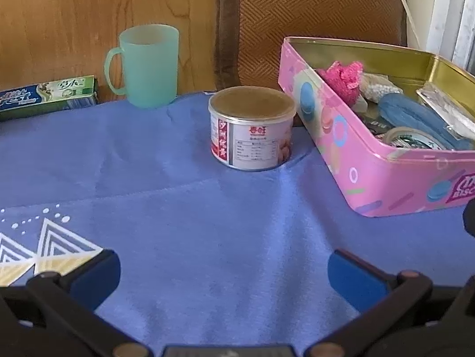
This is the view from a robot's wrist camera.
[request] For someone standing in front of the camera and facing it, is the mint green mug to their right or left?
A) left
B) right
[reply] B
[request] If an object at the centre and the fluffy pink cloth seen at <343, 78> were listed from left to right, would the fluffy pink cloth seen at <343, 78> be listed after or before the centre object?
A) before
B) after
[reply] B
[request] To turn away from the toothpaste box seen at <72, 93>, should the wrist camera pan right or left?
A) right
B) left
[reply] A
